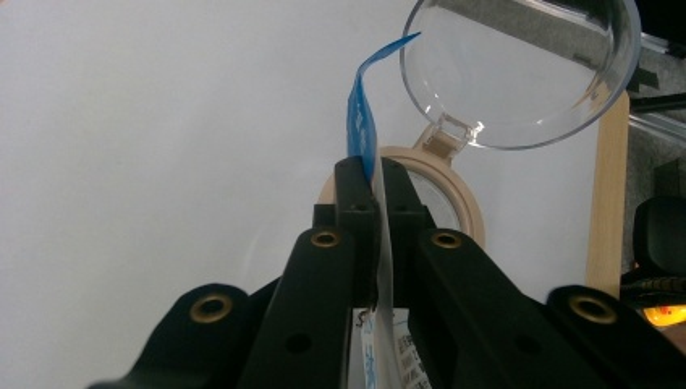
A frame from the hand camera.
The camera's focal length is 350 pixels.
Checking: how far is the round jar @ [457, 201] from the spot at pixel [224, 255]? (Unit: millimetres) Digits only. Answer: 153
The spot at pixel [340, 20] vs the round jar @ [457, 201]: how much deeper into the scene is the first? (Unit: millimetres) Digits only. Answer: 151
Could you estimate how far the spot at pixel [224, 255] is from the camera? (Unit: millimetres) Digits only. Answer: 233
how far apart the spot at pixel [70, 161] and the spot at pixel [340, 20]
(Unit: millimetres) Digits only. Answer: 244
Estimate the distance from the camera to the spot at pixel [76, 182]. (Unit: millimetres) Digits only. Answer: 235
